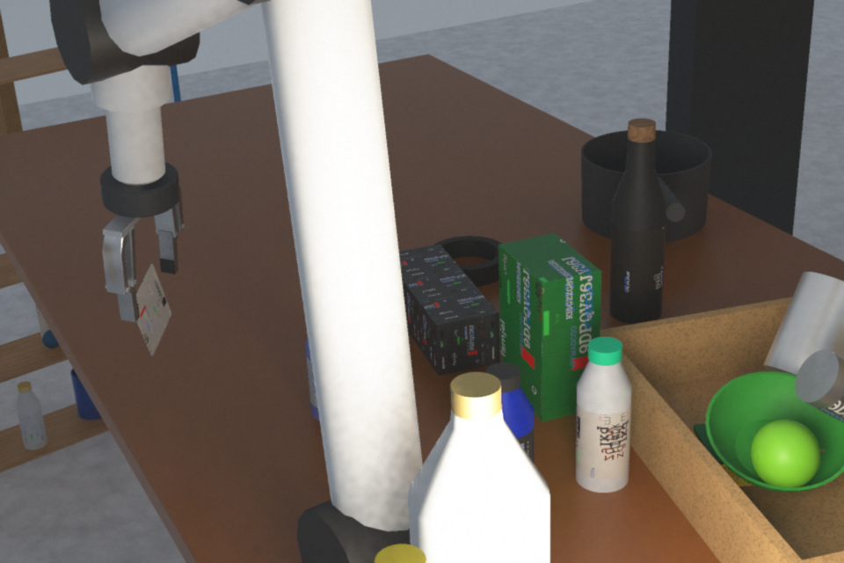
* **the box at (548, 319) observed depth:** 1.26 m
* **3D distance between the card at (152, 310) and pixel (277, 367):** 0.20 m
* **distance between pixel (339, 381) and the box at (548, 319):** 0.41 m
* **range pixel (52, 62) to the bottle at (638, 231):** 1.69 m
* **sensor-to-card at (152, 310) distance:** 1.28 m
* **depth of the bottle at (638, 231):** 1.43 m
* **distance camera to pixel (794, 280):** 1.57 m
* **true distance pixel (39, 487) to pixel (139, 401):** 1.61 m
